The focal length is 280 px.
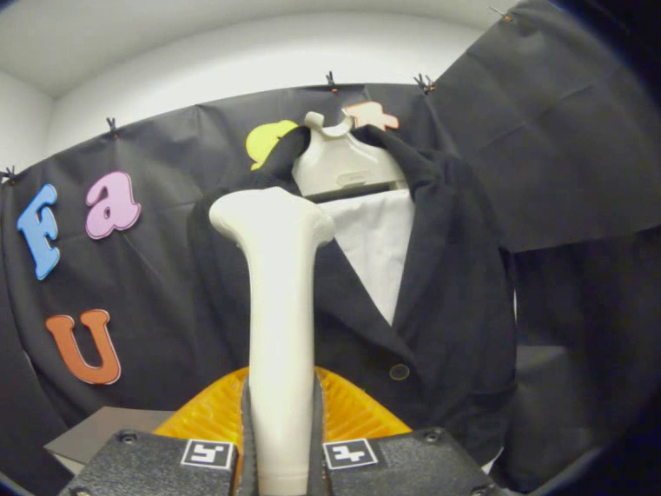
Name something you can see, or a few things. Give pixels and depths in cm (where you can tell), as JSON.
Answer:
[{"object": "black cloth booth wall", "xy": [573, 155]}, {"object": "cream-white plastic garment steamer", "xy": [280, 320], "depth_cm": 12.1}, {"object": "white shirt panel", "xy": [378, 242], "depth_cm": 31.1}, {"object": "black buttoned suit jacket", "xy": [452, 286], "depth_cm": 31.1}, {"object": "flat grey board", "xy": [104, 433], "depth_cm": 32.8}, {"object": "cream-white plastic hanger form", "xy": [343, 164]}]

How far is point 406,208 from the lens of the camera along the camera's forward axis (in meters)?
0.32

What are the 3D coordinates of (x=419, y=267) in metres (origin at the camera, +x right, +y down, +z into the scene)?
(0.099, 0.025, 0.300)

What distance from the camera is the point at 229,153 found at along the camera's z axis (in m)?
0.76

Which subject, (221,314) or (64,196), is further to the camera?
(64,196)

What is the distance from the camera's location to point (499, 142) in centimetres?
71.6

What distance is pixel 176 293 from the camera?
2.196 ft

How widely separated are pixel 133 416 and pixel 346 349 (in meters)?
0.67

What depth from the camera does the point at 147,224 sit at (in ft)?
2.22

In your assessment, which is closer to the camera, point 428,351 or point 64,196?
point 428,351

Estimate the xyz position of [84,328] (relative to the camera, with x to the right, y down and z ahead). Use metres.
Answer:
(-0.766, 0.298, 0.592)

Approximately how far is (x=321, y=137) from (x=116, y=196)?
2.279 ft

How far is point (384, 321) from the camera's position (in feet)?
0.89

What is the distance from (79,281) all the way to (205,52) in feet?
3.76

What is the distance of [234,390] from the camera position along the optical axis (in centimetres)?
10.3

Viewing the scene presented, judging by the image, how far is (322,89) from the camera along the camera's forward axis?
34.69 inches

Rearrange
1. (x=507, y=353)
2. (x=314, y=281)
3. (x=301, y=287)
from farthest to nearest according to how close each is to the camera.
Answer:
(x=507, y=353) → (x=314, y=281) → (x=301, y=287)

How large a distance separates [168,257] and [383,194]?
63.1 cm
